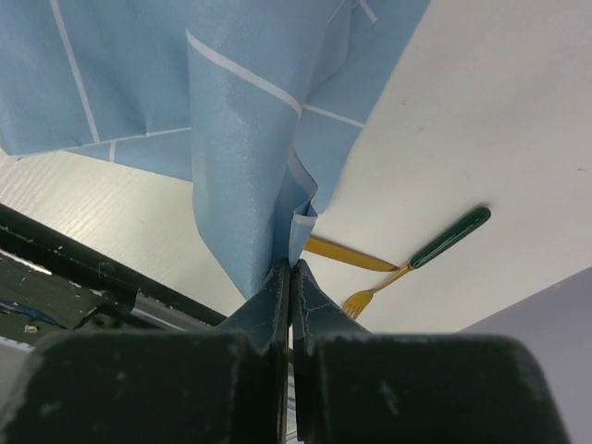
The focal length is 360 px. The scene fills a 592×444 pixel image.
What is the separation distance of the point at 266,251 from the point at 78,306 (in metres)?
0.274

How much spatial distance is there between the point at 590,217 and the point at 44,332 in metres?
0.523

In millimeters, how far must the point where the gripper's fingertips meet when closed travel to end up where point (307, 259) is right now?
178

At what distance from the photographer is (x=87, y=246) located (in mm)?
291

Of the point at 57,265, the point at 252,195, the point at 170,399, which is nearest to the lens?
the point at 170,399

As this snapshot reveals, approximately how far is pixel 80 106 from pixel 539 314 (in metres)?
0.511

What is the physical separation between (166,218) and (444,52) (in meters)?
0.224

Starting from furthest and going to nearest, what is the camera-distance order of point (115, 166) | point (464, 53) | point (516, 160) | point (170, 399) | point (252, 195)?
point (516, 160)
point (115, 166)
point (464, 53)
point (252, 195)
point (170, 399)

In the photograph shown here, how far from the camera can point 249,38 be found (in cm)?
12.0

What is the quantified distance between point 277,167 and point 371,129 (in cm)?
13.3

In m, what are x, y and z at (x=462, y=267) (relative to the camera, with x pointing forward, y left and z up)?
(0.356, -0.165, -0.044)

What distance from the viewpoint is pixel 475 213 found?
1.001 feet

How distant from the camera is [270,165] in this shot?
0.134 meters

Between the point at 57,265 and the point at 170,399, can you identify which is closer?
the point at 170,399

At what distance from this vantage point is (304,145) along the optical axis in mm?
244

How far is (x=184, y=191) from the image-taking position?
0.871 ft

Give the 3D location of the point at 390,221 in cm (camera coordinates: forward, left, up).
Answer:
(30.6, -8.0, 0.1)

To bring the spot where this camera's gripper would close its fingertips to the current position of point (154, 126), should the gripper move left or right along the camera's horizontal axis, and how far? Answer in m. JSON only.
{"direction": "left", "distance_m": 0.081}

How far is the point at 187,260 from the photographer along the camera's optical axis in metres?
0.312

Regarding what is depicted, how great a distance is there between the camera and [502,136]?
0.857ft

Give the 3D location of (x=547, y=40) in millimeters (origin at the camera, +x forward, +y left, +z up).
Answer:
(220, -154, 113)

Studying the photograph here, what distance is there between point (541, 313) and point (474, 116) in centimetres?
31.6

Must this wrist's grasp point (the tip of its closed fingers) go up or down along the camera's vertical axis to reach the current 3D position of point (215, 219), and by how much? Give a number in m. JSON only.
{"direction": "up", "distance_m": 0.018}

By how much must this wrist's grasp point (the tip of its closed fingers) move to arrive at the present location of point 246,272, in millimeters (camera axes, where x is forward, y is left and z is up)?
(-2, 18, -3)

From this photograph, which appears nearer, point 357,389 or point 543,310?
point 357,389

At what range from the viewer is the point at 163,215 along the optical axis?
0.278m

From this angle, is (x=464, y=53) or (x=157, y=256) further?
(x=157, y=256)
